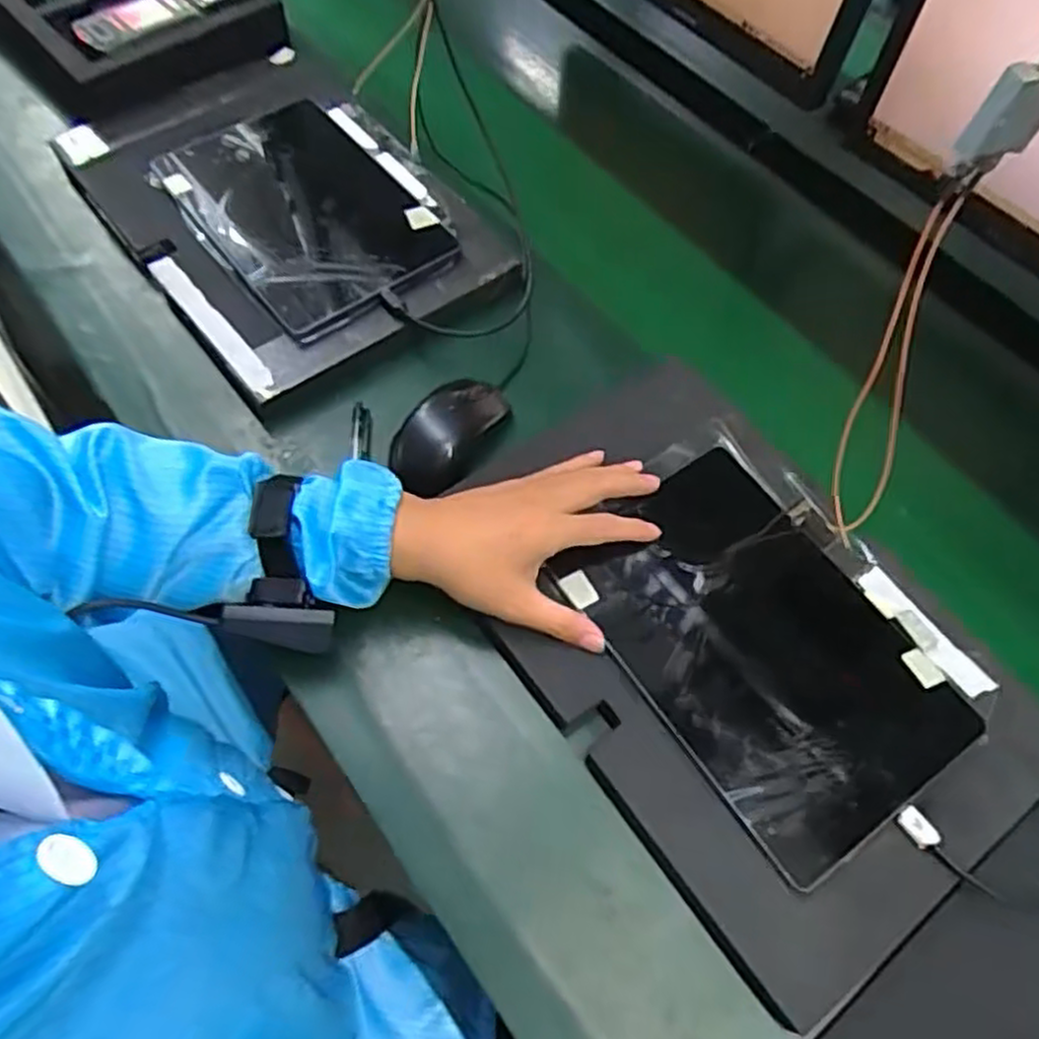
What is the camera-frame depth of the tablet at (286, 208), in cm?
66.1
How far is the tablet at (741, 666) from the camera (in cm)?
49.7
